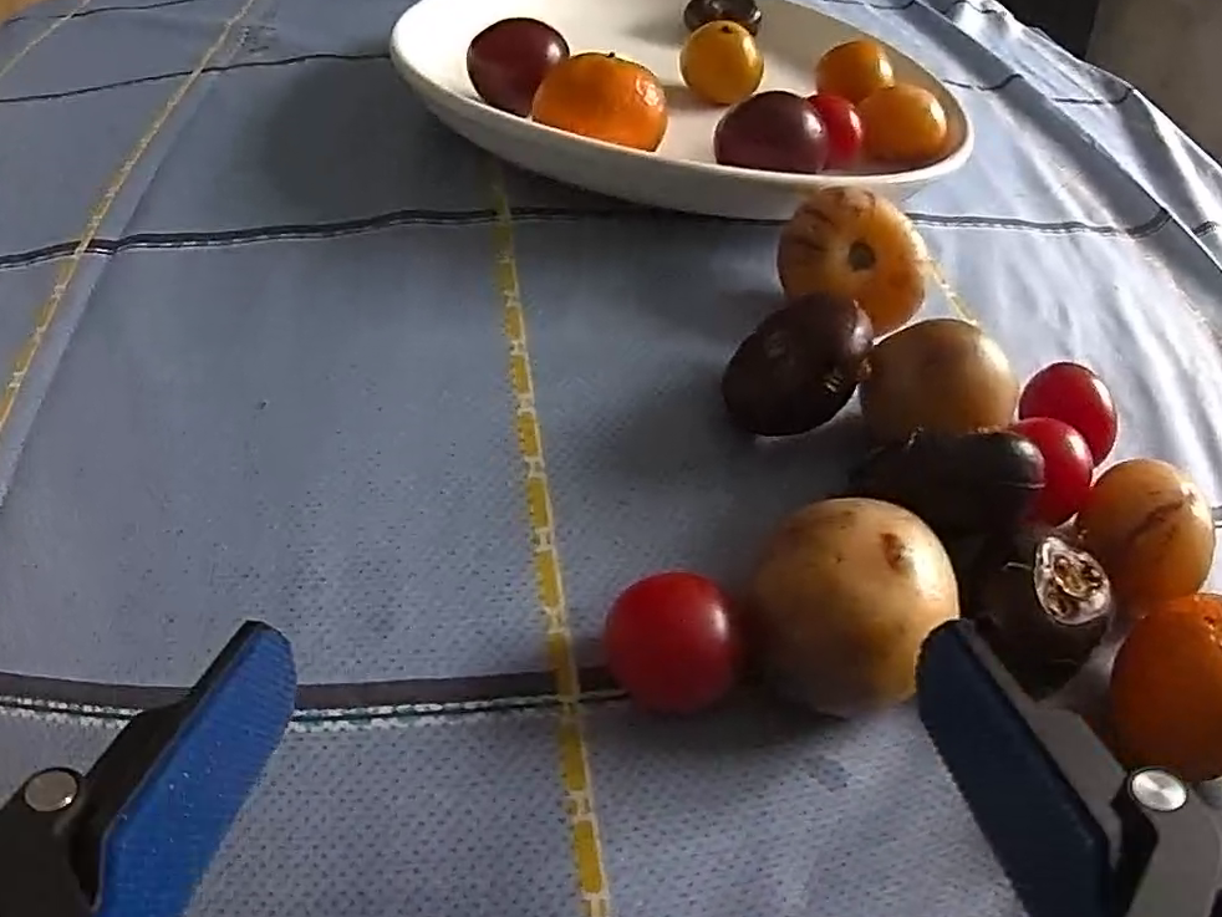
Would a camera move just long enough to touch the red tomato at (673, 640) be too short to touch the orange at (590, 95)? yes
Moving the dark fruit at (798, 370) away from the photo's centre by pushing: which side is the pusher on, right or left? left
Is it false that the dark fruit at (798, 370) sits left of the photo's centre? yes
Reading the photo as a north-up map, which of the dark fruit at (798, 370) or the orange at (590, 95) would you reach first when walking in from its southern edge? the dark fruit
